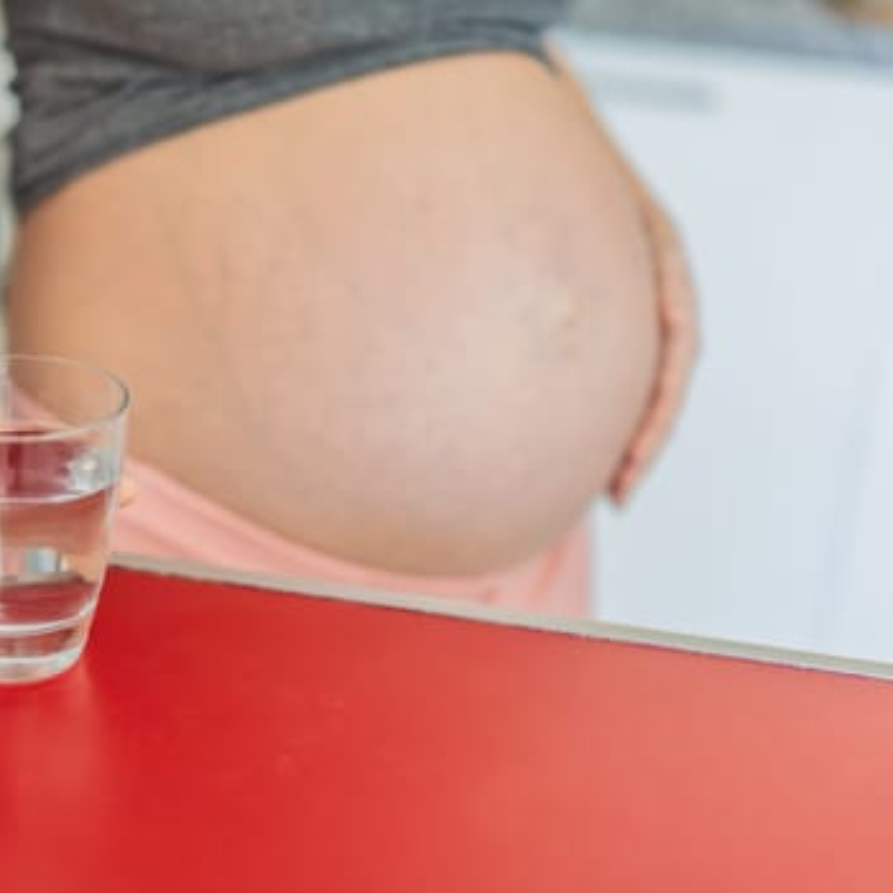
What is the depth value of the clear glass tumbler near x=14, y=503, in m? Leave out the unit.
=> 1.018
